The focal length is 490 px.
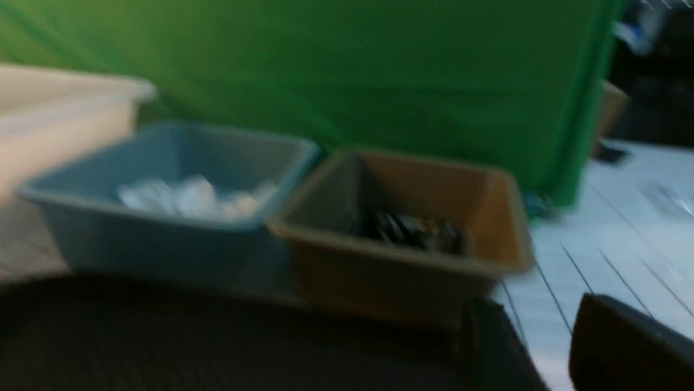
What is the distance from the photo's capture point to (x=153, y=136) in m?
0.635

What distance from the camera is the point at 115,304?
0.420 metres

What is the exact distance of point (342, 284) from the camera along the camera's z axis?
432mm

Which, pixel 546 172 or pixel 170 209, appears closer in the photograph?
pixel 170 209

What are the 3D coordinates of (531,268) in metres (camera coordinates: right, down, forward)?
(0.138, 0.051, 0.390)

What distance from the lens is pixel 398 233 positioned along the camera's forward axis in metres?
0.616

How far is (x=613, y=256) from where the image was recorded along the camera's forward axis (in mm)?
638

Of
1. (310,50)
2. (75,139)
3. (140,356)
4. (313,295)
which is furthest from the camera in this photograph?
(310,50)

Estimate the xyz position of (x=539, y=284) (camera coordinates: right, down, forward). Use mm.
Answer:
(204, 89, 552)

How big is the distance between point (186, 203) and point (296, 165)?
136mm

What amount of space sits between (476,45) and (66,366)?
542mm

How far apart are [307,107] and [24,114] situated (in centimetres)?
32.7

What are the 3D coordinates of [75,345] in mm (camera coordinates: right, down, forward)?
(-211, 106, 371)

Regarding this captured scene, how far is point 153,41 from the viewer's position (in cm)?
66.4

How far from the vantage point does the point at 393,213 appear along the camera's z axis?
67.2cm

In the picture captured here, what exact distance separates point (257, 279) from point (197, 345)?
0.118 m

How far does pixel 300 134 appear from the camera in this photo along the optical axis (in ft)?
2.263

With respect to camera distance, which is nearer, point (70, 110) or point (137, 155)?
point (70, 110)

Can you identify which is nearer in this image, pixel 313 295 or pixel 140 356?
pixel 140 356

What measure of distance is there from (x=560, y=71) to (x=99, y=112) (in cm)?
55.6

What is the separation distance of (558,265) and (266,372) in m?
0.395

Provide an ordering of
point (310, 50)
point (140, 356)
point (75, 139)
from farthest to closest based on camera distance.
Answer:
point (310, 50) > point (75, 139) > point (140, 356)

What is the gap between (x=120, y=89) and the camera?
0.619 m
